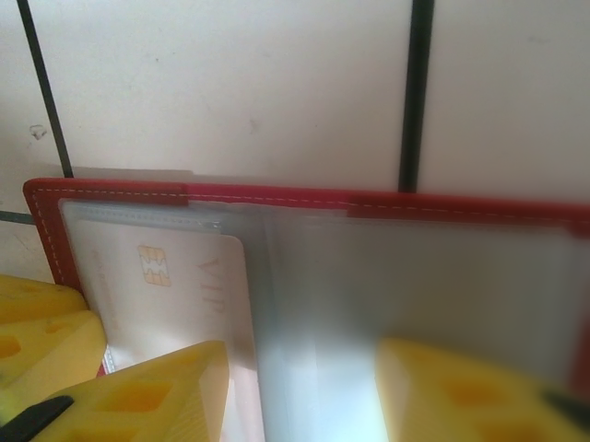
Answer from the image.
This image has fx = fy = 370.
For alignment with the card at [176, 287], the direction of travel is left.
